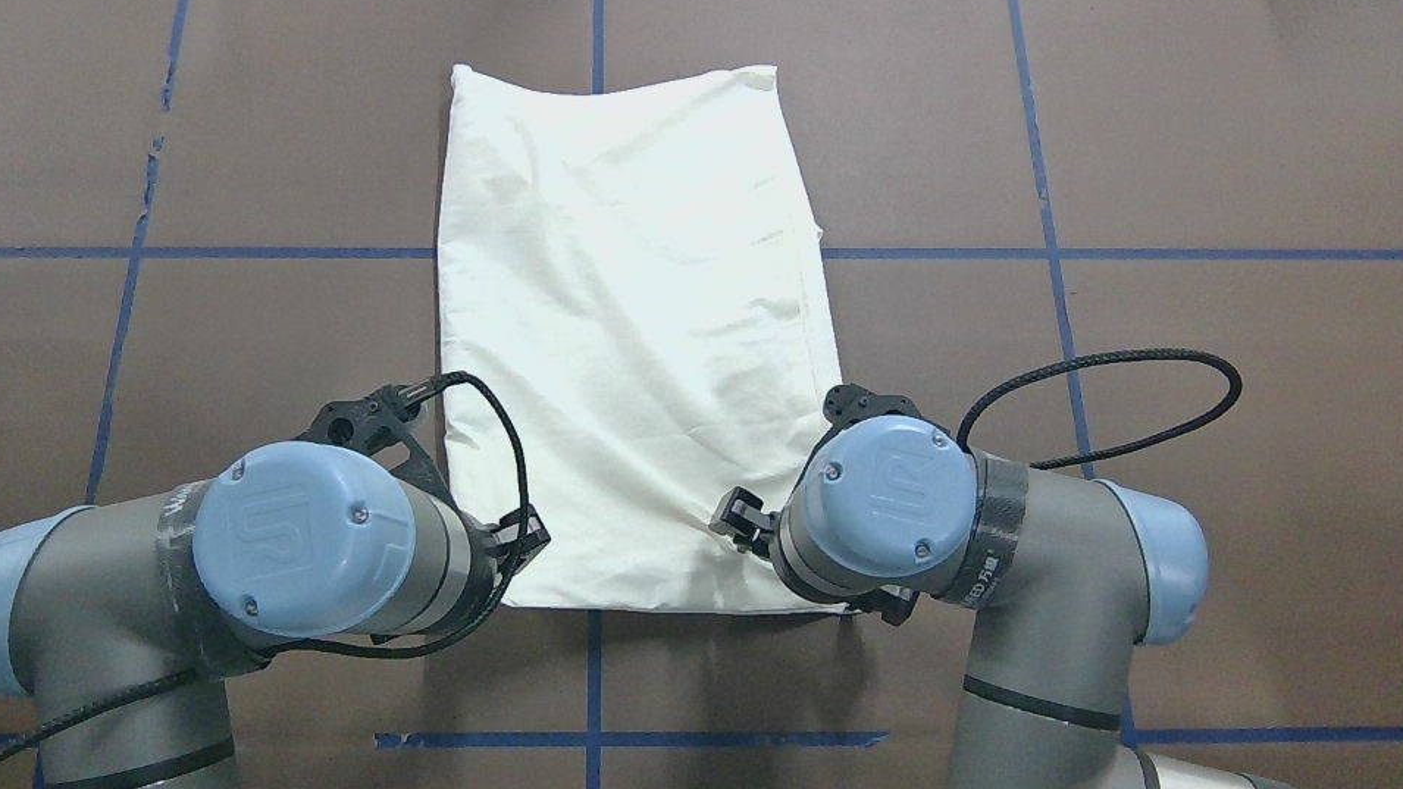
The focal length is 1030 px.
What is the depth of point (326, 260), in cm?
89.3
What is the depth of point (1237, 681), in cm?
77.9
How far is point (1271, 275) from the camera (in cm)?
89.7
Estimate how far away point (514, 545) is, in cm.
63.6
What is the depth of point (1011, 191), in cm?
93.1
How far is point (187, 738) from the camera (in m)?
0.427
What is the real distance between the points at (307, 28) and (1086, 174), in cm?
73.8
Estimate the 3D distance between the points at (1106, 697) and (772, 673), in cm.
32.0
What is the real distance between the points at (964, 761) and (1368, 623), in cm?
49.7
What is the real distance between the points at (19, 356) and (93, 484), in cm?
13.7
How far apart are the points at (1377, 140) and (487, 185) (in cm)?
81.5
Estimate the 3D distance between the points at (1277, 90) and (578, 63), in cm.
66.3
